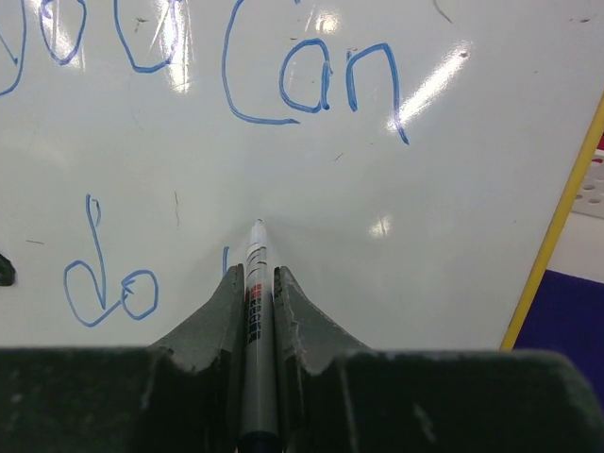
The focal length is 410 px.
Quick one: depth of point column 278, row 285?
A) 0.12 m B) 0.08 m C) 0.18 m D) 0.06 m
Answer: A) 0.12 m
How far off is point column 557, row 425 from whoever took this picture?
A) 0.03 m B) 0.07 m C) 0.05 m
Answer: A) 0.03 m
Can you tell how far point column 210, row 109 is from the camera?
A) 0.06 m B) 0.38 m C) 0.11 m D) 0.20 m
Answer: D) 0.20 m
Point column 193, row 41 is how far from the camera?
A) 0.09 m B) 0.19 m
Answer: B) 0.19 m
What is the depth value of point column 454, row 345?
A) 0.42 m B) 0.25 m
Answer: B) 0.25 m
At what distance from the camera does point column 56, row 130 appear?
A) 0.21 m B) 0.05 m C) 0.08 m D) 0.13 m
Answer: A) 0.21 m
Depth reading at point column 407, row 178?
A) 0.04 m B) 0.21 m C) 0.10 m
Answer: B) 0.21 m
